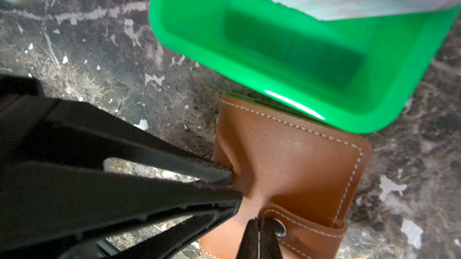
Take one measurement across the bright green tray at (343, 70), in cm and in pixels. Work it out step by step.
Actual size ≈ 9.5 cm
Edges: (150, 10), (423, 73)
Size in pixels = √((423 - 150)² + (73 - 10)²) = 280 px
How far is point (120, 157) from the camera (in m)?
0.08
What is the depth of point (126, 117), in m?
0.15
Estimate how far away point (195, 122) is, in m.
0.13
